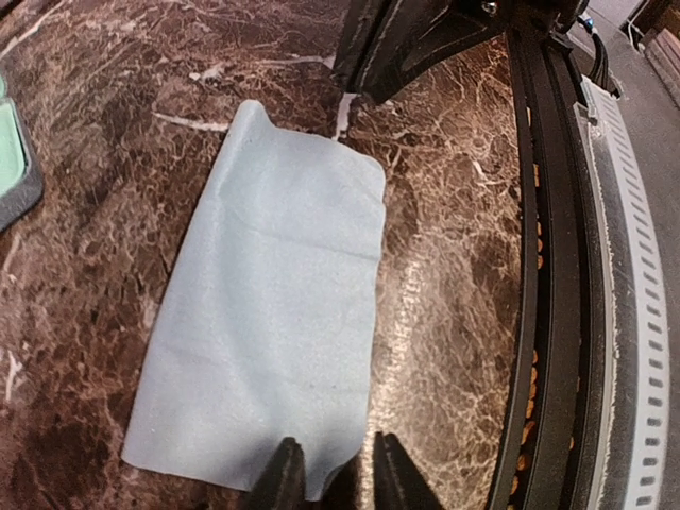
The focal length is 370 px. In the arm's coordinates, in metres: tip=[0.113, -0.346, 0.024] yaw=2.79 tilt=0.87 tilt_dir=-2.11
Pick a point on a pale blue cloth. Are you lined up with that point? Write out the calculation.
Pale blue cloth: at (267, 309)
Spot straight below the gripper: (329, 446)
Offset right in the picture ≈ -0.021 m
Offset up in the picture ≈ 0.045 m
Picture right, in the arm's axes = (cos(yaw), sin(yaw)) = (cos(2.79), sin(2.79)) = (-0.939, 0.344)
Picture up, in the arm's axes = (-sin(yaw), cos(yaw)) = (-0.344, -0.939)
Move = offset right × picture right + offset up × picture up = -0.021 × (-0.939, 0.344) + 0.045 × (-0.344, -0.939) = (0.004, -0.049) m
Target = tip + move = (0.113, -0.346) + (0.004, -0.049) = (0.117, -0.395) m
Length of the move = √(0.004² + (-0.049)²) = 0.049 m
Lined up (within 0.02 m)? 0.049 ≥ 0.02, so no
